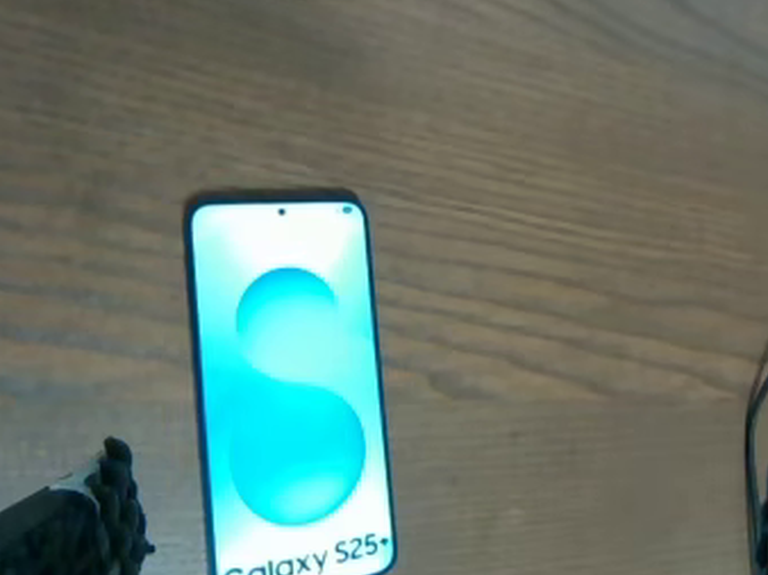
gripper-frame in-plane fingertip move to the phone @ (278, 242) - left by 0.072 metres; down by 0.056 metres
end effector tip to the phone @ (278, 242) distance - 0.219 metres
